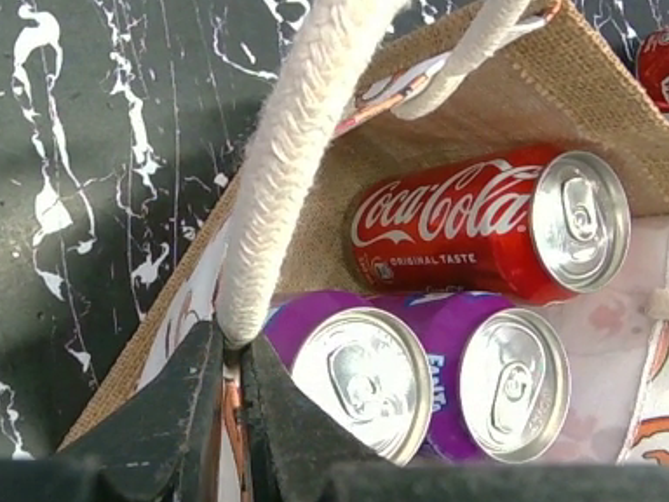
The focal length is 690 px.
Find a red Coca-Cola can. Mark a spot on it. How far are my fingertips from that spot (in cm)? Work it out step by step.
Where the fingertips would meet: at (229, 342), depth ≈ 14.9 cm
Red Coca-Cola can: at (486, 220), depth ≈ 25.3 cm
Forward = object depth - fingertip depth = 25.3 - 14.9 = 10.4 cm
Right of the fingertips ≈ 9.4 cm
Down from the fingertips ≈ -3.2 cm
Distance = √(forward² + right² + down²) = √(10.4² + 9.4² + (-3.2)²) = 14.4 cm
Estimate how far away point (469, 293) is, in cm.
24.7
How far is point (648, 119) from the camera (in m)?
0.213
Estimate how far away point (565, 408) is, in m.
0.244
